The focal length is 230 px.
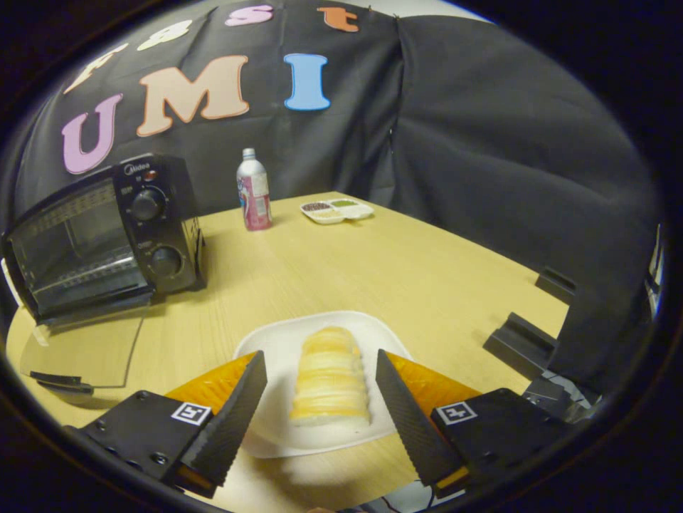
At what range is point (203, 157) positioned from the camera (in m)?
0.538

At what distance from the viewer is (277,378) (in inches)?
6.07

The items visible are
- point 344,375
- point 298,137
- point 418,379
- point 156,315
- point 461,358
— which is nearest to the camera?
point 418,379

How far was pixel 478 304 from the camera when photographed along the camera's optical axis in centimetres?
23.9

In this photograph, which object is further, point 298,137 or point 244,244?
point 298,137

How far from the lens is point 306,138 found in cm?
66.7

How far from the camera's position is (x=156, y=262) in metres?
0.197

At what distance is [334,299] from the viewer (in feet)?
0.847

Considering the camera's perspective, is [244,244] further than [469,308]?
Yes

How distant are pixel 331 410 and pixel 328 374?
29mm

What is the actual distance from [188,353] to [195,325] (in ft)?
0.141

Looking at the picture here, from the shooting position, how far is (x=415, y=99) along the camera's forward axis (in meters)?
0.636

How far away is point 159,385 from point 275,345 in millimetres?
124

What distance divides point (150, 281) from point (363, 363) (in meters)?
0.260

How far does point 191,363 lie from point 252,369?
0.107 meters

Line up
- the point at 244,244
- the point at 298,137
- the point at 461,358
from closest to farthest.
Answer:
the point at 461,358, the point at 244,244, the point at 298,137

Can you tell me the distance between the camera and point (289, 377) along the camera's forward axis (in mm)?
155

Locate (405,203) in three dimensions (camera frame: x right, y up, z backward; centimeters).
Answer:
(25.4, 24.3, -88.4)

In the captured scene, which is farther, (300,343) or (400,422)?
(300,343)

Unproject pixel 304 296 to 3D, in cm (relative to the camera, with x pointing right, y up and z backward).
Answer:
(-4.3, -5.2, -26.4)

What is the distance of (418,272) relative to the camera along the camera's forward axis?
0.308 m

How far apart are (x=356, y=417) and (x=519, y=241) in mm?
704

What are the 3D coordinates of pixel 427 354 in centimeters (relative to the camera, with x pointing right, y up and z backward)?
(7.8, -9.8, -18.0)
